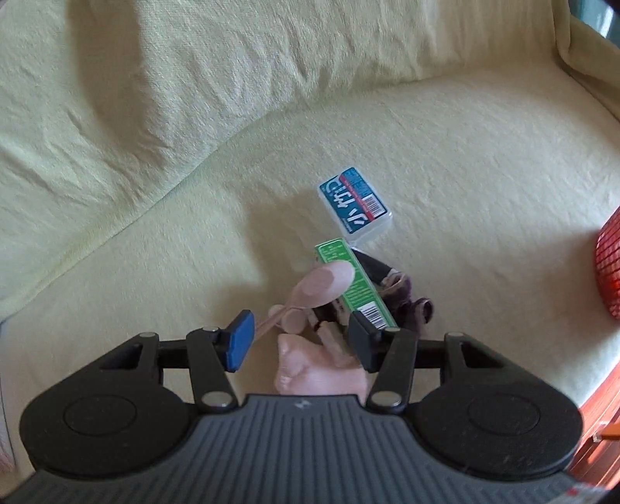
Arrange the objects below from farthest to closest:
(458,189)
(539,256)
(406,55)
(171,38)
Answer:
(406,55) > (458,189) > (539,256) > (171,38)

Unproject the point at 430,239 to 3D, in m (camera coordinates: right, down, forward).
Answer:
(0.143, -0.009, 0.300)

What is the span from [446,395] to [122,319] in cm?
41.2

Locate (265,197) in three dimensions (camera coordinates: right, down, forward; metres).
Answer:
(-0.051, -0.070, 0.400)

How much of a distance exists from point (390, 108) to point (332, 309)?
327 mm

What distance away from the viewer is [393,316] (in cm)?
24.8

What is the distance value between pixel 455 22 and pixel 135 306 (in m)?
0.67

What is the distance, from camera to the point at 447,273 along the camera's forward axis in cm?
27.9

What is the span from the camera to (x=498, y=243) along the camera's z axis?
0.28m

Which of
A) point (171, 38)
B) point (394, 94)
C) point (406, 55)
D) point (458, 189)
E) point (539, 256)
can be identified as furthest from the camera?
point (394, 94)

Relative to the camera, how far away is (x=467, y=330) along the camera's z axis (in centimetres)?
24.9

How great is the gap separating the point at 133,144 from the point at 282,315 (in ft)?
1.00

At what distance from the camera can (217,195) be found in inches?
16.97

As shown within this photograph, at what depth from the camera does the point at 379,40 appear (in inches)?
12.55

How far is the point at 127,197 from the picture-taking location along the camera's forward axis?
0.41 meters

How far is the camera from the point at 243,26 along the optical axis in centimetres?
24.7

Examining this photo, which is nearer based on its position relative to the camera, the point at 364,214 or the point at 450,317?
the point at 450,317

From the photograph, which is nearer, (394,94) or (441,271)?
(441,271)

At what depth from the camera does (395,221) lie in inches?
12.64

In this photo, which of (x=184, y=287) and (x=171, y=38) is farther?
(x=184, y=287)

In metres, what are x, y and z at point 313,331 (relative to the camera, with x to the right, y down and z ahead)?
(0.012, 0.084, 0.283)

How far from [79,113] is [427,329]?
49.1 cm

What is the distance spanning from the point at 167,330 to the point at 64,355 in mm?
232
